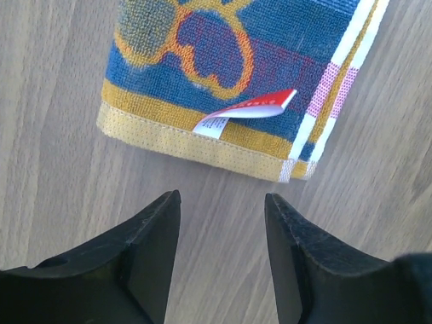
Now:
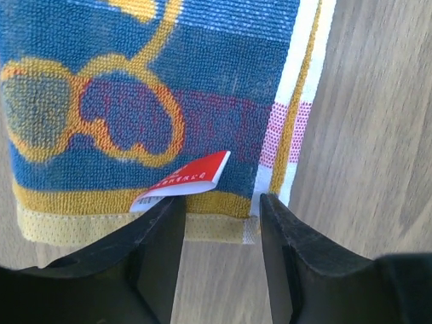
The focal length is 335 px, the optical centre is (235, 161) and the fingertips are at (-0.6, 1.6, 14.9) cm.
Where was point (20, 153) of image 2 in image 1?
[123, 56]
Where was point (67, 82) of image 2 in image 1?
[175, 8]
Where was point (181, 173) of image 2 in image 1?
[249, 101]
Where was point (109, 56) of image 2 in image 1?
out of view
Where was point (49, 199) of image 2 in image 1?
[135, 100]
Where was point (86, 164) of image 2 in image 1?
[170, 80]
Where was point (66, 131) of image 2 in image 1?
[163, 47]
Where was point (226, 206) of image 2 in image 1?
[270, 146]
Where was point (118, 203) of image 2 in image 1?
[186, 120]
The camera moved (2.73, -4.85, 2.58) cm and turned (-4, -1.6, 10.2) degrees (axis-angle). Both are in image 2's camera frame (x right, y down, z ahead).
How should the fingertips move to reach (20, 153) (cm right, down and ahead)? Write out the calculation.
Same point in image 1: (123, 56)
Lens distortion: small
Without the rotation = (123, 56) rotated by (4, 1.6, -10.2) degrees = (112, 52)
Parallax in y = 52 - 153 = -101 px
Pixels from centre = 52 - 161 = -109 px
Depth = (focal length · move down - pixels from centre · move ahead) / parallax = (335 · (-4.85) - (-109) · 2.58) / (-101) = (-1624.75 - (-281.22)) / (-101) = -1343.53 / (-101) = 13.3 cm
Right of the camera ≈ -8.7 cm
Down from the camera ≈ -0.4 cm
Offset = (right, down, depth) - fingertips = (-8.7, -0.4, 13.3) - (-0.6, 1.6, 14.9) = (-8.1, -2.0, -1.6) cm
If I closed now, would that point be between the fingertips? no
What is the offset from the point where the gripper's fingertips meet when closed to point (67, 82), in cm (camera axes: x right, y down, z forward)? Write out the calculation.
Same point in image 1: (175, 8)
Lens distortion: small
Without the rotation = (175, 8) rotated by (4, 1.6, -10.2) degrees = (154, -7)
Parallax in y = -7 - 82 = -89 px
Pixels from centre = -7 - 161 = -168 px
Depth = (focal length · move down - pixels from centre · move ahead) / parallax = (335 · (-4.85) - (-168) · 2.58) / (-89) = (-1624.75 - (-433.44)) / (-89) = -1191.31 / (-89) = 13.4 cm
Right of the camera = (x - centre x) · depth / focal length = (67 - 235) · 13.4 / 335 = -6.7 cm
Down from the camera = (y - centre y) · depth / focal length = (82 - 161) · 13.4 / 335 = -3.2 cm
Offset = (right, down, depth) - fingertips = (-6.7, -3.2, 13.4) - (-0.6, 1.6, 14.9) = (-6.1, -4.8, -1.5) cm
If I closed now, would that point be between the fingertips? no
